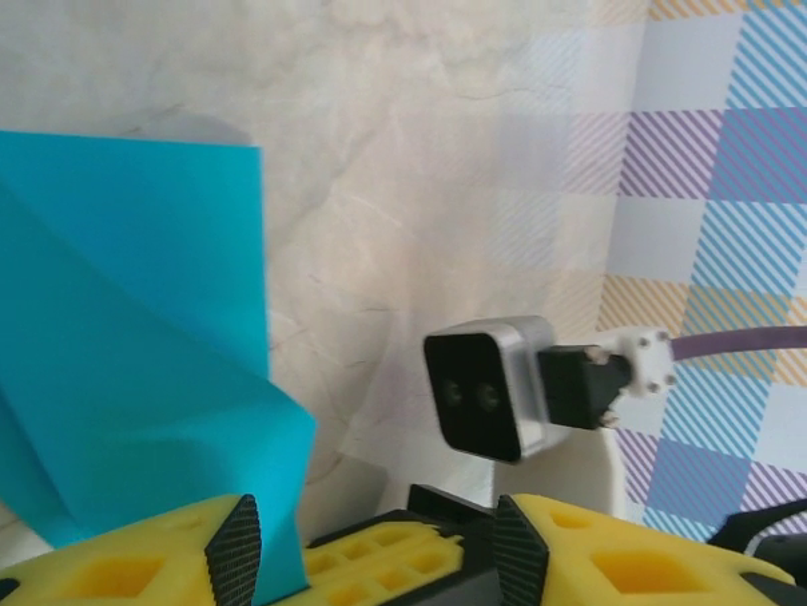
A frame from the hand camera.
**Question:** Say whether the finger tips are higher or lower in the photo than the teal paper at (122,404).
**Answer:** Lower

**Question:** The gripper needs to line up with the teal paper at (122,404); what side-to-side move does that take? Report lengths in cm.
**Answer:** Left by 4.6 cm

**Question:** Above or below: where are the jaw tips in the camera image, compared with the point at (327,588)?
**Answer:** Above

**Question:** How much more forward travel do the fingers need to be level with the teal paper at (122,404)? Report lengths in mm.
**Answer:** 11 mm

